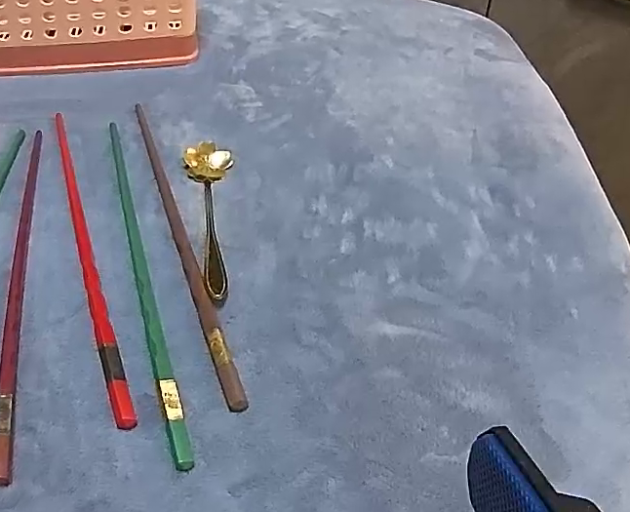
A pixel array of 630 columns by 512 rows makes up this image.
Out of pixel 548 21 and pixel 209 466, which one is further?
pixel 548 21

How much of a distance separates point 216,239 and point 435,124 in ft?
0.662

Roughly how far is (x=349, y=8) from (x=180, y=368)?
0.453 m

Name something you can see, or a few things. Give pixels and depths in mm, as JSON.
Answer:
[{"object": "blue-grey fleece cloth", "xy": [419, 252], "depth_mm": 327}, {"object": "small gold spoon", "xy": [212, 227], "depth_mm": 317}]

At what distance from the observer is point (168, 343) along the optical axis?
0.858ft

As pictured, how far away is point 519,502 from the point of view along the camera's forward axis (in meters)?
0.093

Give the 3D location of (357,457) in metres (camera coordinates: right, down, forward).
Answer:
(0.019, 0.081, 0.235)

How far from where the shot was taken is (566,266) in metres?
0.337

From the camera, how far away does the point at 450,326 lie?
0.292 m

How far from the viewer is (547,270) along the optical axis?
0.332 metres

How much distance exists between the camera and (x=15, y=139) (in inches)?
13.63

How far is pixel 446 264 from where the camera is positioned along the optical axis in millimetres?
323

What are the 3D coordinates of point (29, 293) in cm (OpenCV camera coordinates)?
(-13.6, 1.8, 26.7)

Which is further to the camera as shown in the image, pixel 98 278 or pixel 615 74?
pixel 615 74

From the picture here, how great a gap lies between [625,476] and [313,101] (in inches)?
12.42

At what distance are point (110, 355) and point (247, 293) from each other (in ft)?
0.243

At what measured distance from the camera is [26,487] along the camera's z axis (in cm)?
20.0

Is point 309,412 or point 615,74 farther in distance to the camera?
point 615,74
